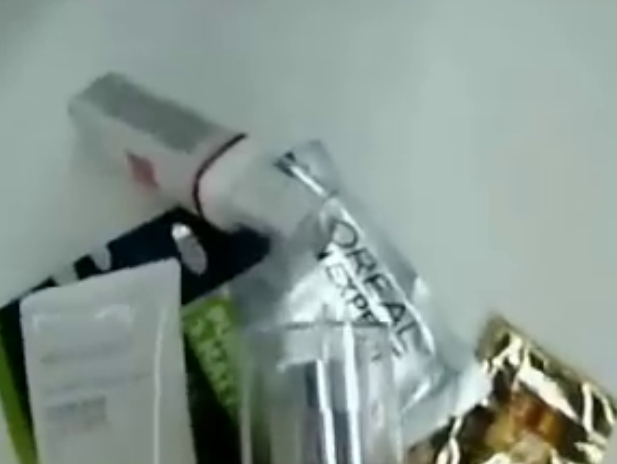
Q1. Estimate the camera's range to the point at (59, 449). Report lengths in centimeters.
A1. 10.7 cm

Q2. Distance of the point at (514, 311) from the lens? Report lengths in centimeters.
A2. 15.5 cm

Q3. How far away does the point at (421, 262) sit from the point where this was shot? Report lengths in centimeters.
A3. 16.4 cm

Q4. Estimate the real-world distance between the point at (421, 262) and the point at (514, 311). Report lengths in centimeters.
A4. 4.0 cm

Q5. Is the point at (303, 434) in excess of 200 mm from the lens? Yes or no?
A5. No

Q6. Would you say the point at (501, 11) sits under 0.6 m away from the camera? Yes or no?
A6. Yes

